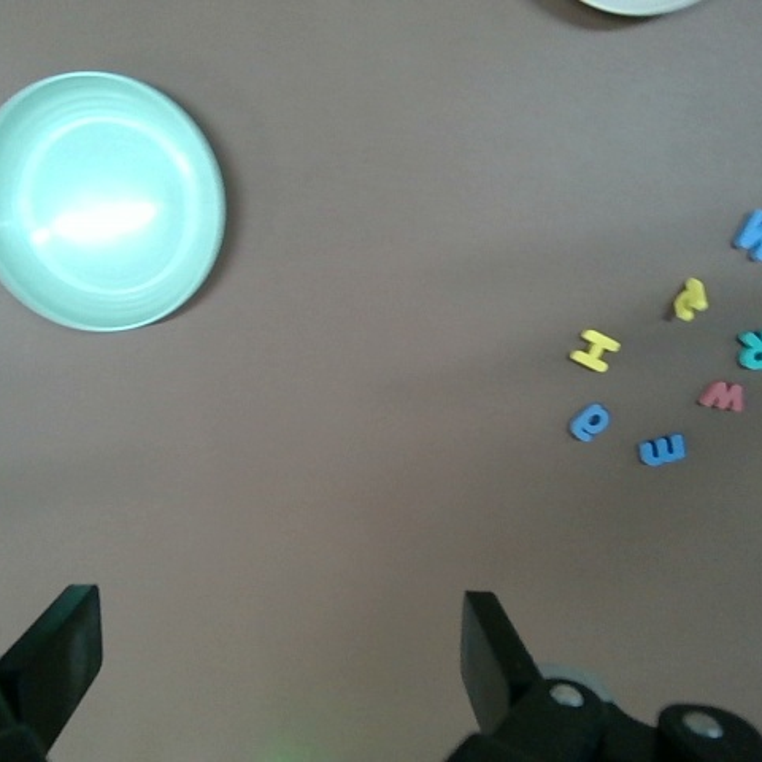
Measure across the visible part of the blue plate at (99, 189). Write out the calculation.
Real size: about 19.8 cm
Edge pixels: (97, 73), (97, 330)
Size in the image = 330 - 73 = 257 px
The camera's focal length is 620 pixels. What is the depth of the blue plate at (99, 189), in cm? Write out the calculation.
Distance = focal length * real size / size in the image = 620 * 19.8 / 257 = 47.8 cm
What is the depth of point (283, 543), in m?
0.585
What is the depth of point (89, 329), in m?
0.507
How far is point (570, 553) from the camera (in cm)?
59.0
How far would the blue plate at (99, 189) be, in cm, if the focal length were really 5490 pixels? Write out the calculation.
Distance = focal length * real size / size in the image = 5490 * 19.8 / 257 = 423.0 cm
